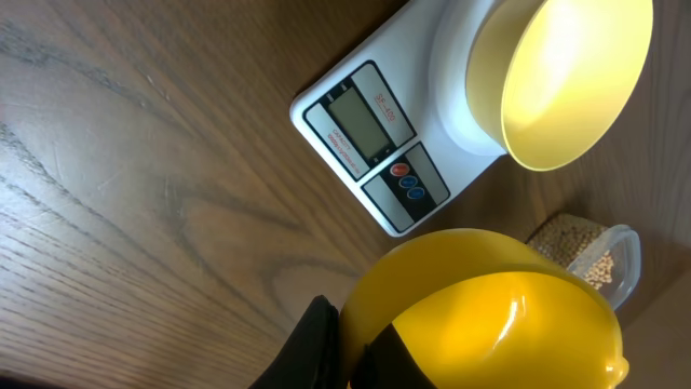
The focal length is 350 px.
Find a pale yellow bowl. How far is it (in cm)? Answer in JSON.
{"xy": [559, 50], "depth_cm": 23.7}
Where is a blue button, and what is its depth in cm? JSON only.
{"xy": [416, 193], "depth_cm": 28.1}
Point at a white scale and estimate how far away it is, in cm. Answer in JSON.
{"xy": [382, 117], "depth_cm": 23.4}
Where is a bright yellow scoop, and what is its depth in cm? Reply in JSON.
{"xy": [504, 323], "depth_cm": 10.5}
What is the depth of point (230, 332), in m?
0.288
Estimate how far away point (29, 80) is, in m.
0.165
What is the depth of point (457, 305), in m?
0.098
